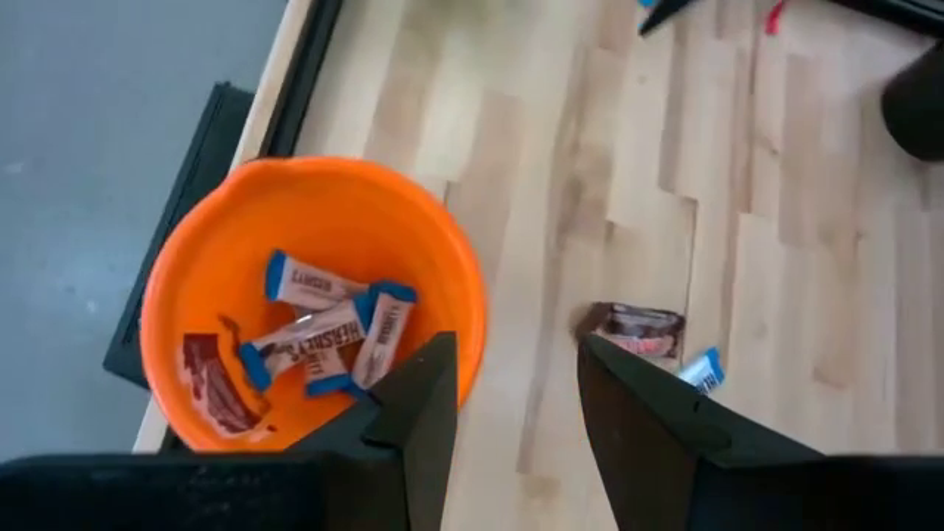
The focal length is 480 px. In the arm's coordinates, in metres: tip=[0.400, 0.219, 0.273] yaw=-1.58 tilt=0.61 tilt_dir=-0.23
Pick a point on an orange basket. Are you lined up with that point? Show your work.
Orange basket: pixel (335, 211)
Spot straight below the gripper: (440, 379)
Offset right in the picture ~ -0.073 m
Offset up in the picture ~ 0.099 m
Picture right, in the arm's axes = (cos(yaw), sin(yaw)) = (cos(-1.58), sin(-1.58)) = (-0.009, -1.000)
Picture up, in the arm's axes = (-sin(yaw), cos(yaw)) = (1.000, -0.009)
Move = offset right * picture right + offset up * picture up = -0.073 * (-0.009, -1.000) + 0.099 * (1.000, -0.009) = (0.100, 0.072) m
New position = tip + move = (0.400, 0.219) + (0.100, 0.072) = (0.500, 0.291) m
Distance to move = sqrt(0.100**2 + 0.072**2) = 0.123 m
Lined up (within 0.02 m)? 0.123 >= 0.02, so no
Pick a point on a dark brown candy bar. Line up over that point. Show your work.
Dark brown candy bar: pixel (643, 331)
Spot straight below the gripper: (440, 379)
Offset right in the picture ~ 0.166 m
Offset up in the picture ~ 0.038 m
Picture right, in the arm's axes = (cos(yaw), sin(yaw)) = (cos(-1.58), sin(-1.58)) = (-0.009, -1.000)
Picture up, in the arm's axes = (-sin(yaw), cos(yaw)) = (1.000, -0.009)
Move = offset right * picture right + offset up * picture up = 0.166 * (-0.009, -1.000) + 0.038 * (1.000, -0.009) = (0.037, -0.166) m
New position = tip + move = (0.400, 0.219) + (0.037, -0.166) = (0.437, 0.053) m
Distance to move = sqrt(0.037**2 + (-0.166)**2) = 0.170 m
Lined up before the move (within 0.02 m)? 0.170 >= 0.02, so no
